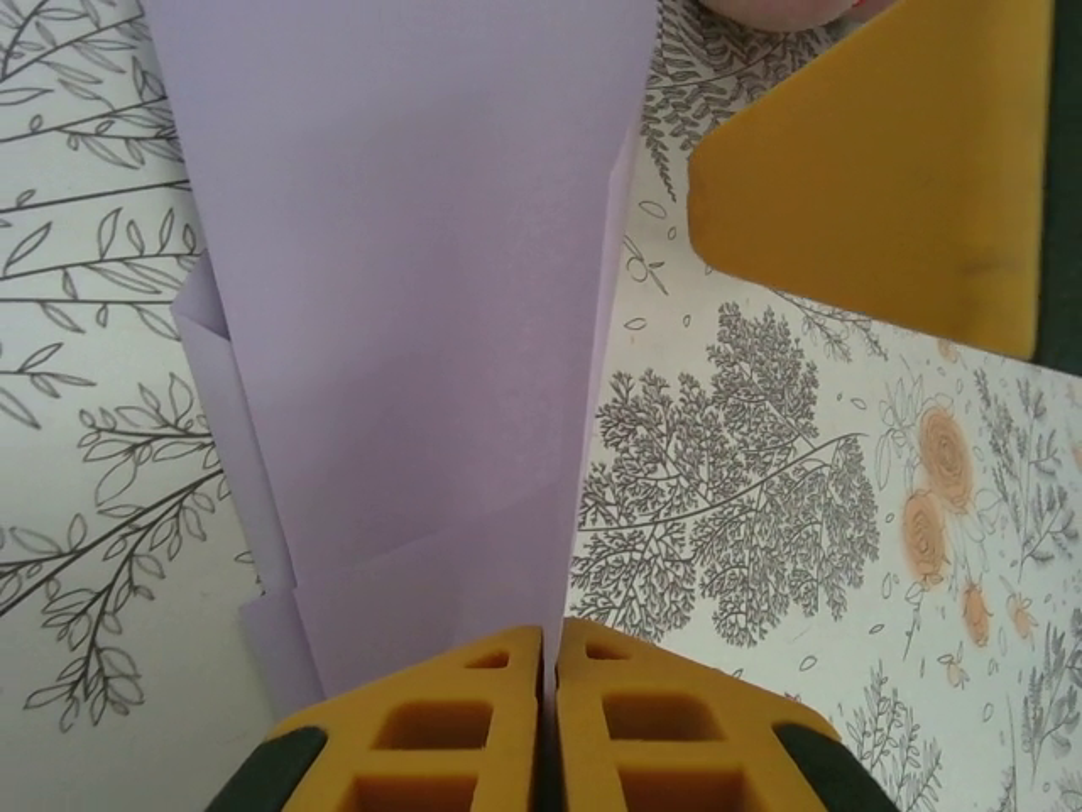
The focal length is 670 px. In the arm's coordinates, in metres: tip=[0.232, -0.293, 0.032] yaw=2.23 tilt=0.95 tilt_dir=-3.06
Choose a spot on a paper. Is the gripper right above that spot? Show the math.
Paper: pixel (406, 305)
Spot straight below the gripper: (457, 649)
Error right in the picture ≈ -0.016 m
Error up in the picture ≈ 0.056 m
Picture right, in the arm's axes = (cos(yaw), sin(yaw)) = (cos(2.23), sin(2.23)) = (-0.612, 0.790)
Picture up, in the arm's axes = (-sin(yaw), cos(yaw)) = (-0.790, -0.612)
Move = error right × picture right + error up × picture up = -0.016 × (-0.612, 0.790) + 0.056 × (-0.790, -0.612) = (-0.034, -0.047) m
Target = tip + move = (0.232, -0.293) + (-0.034, -0.047) = (0.198, -0.340) m
Distance to move = √((-0.034)² + (-0.047)²) = 0.058 m
Lined up (within 0.02 m)? 0.058 ≥ 0.02, so no
